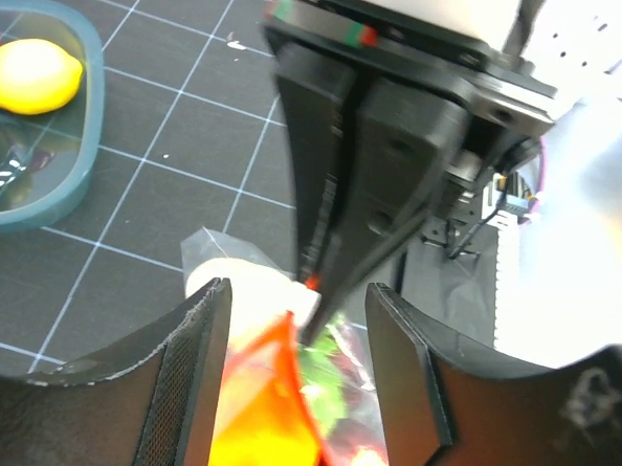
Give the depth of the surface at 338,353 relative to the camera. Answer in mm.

approximately 193 mm

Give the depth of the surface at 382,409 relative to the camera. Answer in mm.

approximately 122 mm

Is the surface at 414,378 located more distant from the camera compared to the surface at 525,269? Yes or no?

no

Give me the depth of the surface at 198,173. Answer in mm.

approximately 445 mm

